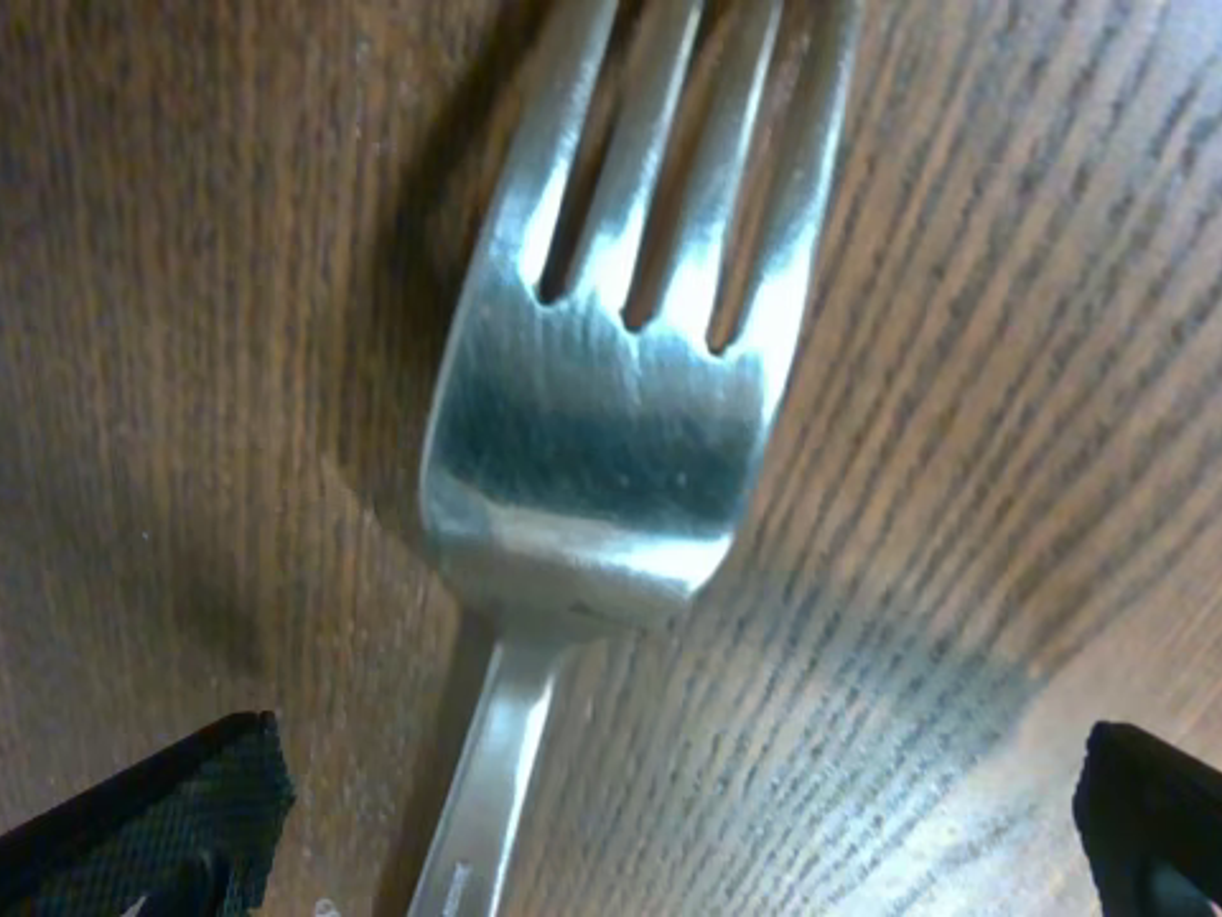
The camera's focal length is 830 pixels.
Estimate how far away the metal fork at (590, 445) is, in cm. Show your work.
Physical size ≈ 3.1 cm
Endpoints: (436, 402), (750, 490)
Size in pixels = √((750 − 436)² + (490 − 402)²) = 326 px
Distance from the camera = focal length × physical size / size in pixels = 830 × 3.1 / 326 = 7.9 cm
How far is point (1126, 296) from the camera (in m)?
0.077
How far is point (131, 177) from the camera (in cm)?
7.1
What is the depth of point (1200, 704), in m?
0.103
